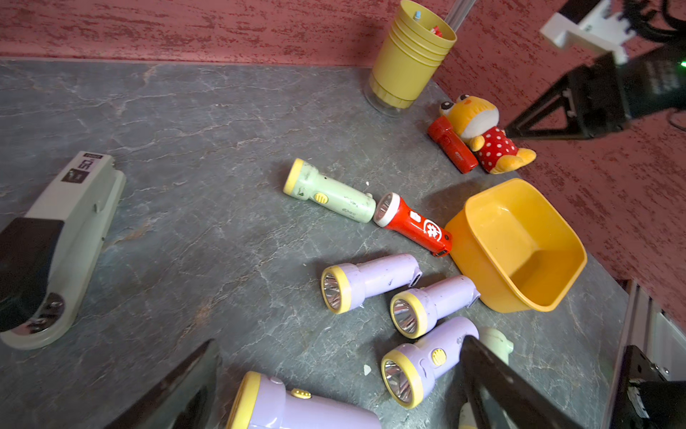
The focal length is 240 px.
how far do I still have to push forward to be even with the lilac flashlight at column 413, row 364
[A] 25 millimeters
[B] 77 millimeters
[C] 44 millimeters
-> [B]
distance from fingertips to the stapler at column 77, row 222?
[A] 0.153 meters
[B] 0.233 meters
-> [B]
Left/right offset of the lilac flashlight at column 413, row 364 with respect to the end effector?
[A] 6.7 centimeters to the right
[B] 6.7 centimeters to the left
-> [A]
